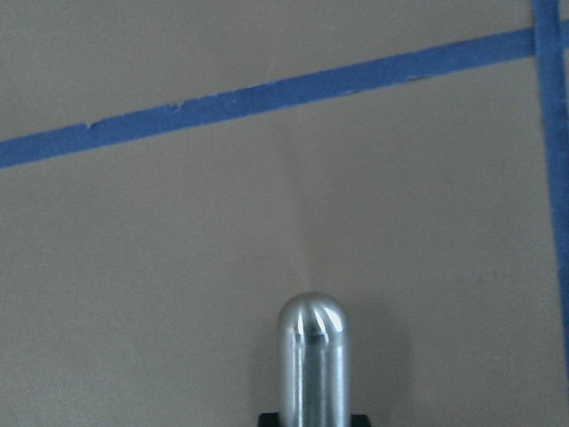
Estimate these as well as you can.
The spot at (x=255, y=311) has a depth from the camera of 16.2 centimeters.
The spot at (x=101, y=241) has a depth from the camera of 16.0 centimeters.
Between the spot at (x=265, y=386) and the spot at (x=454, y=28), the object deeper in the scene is the spot at (x=265, y=386).
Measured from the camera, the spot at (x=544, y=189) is 15.3 centimeters away.
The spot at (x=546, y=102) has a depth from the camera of 14.8 centimeters.
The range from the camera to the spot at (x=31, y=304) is 16.4 centimeters.
